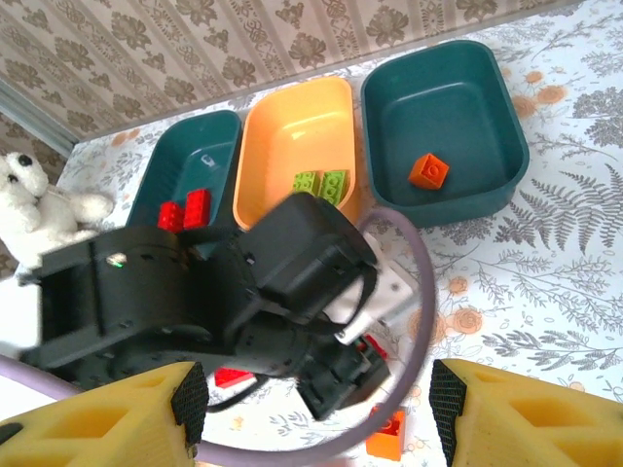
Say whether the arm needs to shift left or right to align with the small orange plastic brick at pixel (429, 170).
right
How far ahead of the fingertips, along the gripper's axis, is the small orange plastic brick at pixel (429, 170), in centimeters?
about 37cm
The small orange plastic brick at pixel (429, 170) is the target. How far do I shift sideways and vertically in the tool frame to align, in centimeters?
14cm to the right and 5cm down
